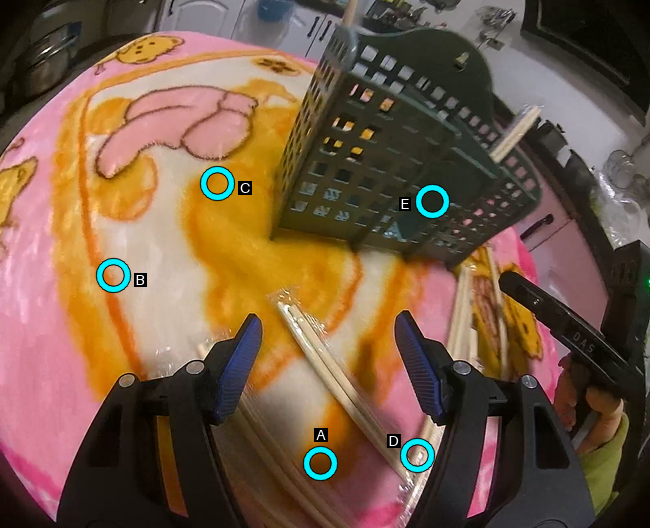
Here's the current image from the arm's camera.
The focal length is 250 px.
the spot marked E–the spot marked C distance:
14.9cm.
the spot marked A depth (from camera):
9.5cm.
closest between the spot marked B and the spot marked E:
The spot marked B.
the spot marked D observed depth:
10.6cm.
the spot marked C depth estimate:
15.6cm.
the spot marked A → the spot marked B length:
14.5cm.
